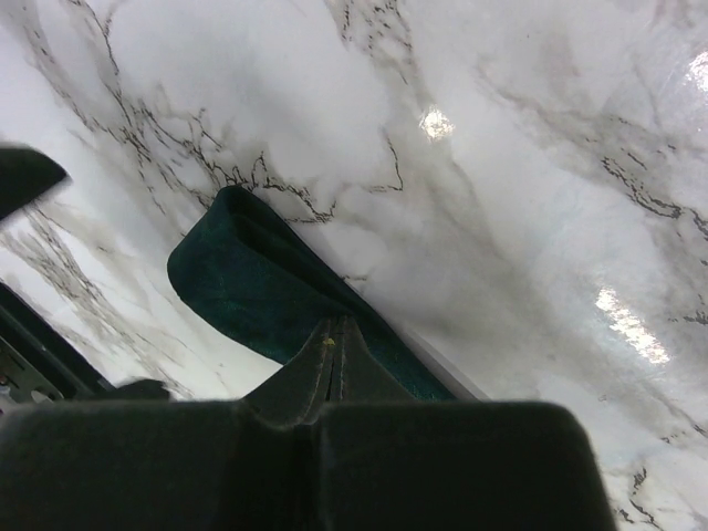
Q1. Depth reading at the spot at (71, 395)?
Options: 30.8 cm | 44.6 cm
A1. 30.8 cm

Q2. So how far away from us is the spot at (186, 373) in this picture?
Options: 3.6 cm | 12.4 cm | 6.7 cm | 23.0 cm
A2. 23.0 cm

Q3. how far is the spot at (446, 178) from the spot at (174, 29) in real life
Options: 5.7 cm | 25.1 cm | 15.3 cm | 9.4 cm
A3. 9.4 cm

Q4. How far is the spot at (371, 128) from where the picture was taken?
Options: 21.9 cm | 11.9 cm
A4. 11.9 cm

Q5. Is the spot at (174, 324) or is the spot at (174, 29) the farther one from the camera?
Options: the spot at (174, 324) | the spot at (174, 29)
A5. the spot at (174, 324)

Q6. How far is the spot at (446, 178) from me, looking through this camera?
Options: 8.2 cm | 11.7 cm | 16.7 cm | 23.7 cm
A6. 11.7 cm

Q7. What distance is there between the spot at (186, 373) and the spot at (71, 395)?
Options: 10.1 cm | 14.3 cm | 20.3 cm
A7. 14.3 cm

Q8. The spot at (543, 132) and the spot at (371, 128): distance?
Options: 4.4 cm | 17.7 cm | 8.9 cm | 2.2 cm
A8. 4.4 cm

